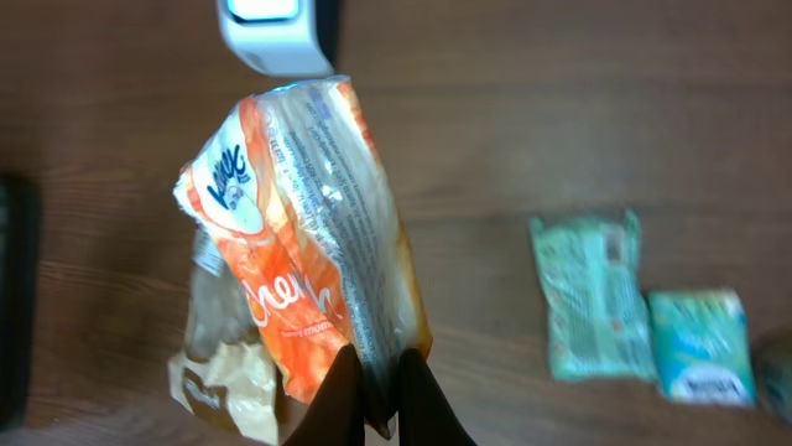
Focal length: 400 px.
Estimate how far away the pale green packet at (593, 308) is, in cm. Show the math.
Real size ≈ 11.8 cm
Edges: (584, 217), (601, 376)
Size in pixels = √((601 - 584)² + (376 - 217)²) = 160 px
Distance = focal length × real size / size in pixels = 400 × 11.8 / 160 = 29.5 cm
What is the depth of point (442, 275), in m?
0.356
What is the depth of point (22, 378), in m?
0.509
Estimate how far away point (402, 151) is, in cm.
36.8
